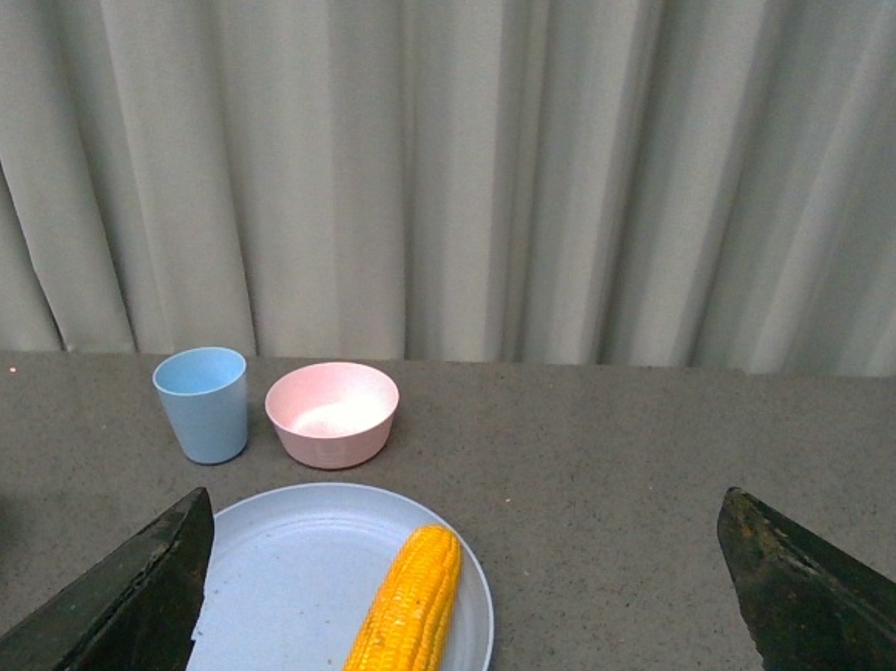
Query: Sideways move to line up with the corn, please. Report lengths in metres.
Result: 0.010 m to the left.
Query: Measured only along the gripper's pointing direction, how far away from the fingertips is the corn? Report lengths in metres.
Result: 0.151 m.
